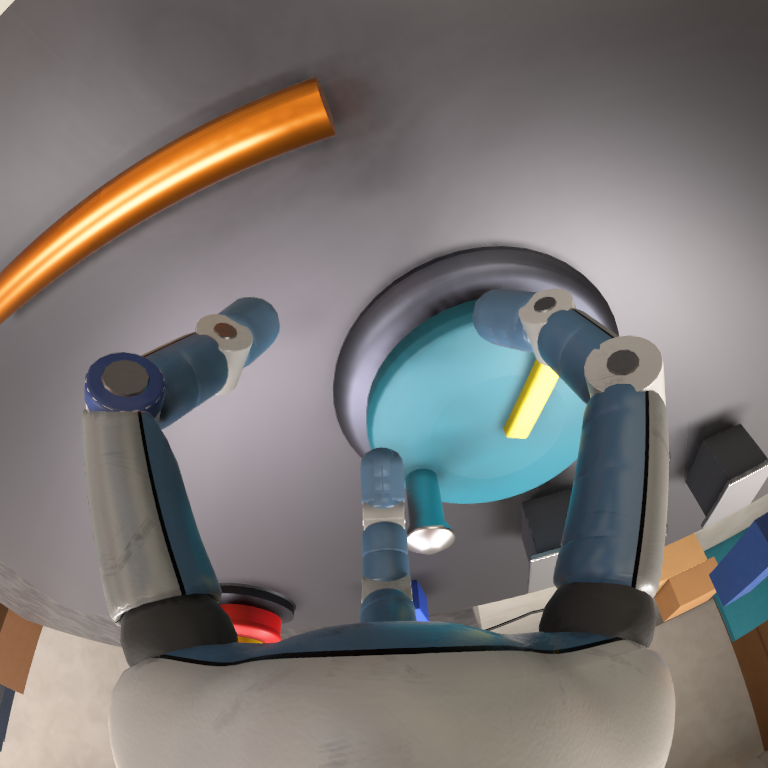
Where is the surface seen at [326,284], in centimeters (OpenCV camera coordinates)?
(-2.9, -5.1, 19.3)

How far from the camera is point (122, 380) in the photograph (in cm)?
6.6

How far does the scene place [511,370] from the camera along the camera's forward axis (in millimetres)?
185

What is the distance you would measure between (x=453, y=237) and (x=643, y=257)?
11.8 cm

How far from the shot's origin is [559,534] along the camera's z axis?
280mm

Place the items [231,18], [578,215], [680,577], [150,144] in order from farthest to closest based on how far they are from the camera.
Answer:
[680,577] → [578,215] → [150,144] → [231,18]

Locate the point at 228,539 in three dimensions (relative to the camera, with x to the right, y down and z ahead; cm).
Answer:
(-15.3, 15.3, 34.1)

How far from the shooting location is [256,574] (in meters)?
0.389

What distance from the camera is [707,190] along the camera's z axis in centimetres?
15.5

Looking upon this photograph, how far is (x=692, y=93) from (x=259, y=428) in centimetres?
34.2

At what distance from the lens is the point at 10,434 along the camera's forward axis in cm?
25.3

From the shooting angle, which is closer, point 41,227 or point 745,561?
point 41,227

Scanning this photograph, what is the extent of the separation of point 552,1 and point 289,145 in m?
0.144

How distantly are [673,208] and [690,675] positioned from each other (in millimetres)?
8262

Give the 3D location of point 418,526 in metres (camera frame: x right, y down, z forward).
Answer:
(0.018, 0.074, 0.192)

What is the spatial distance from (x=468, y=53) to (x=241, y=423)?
0.250 m

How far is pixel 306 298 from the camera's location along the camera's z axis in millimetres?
198

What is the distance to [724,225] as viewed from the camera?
0.549ft

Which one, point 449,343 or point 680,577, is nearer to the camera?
point 449,343

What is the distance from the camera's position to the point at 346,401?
223 mm

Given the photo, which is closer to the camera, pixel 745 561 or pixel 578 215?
pixel 578 215

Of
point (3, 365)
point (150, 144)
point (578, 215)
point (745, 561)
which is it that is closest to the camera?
point (150, 144)

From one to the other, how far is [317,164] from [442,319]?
9.4 cm
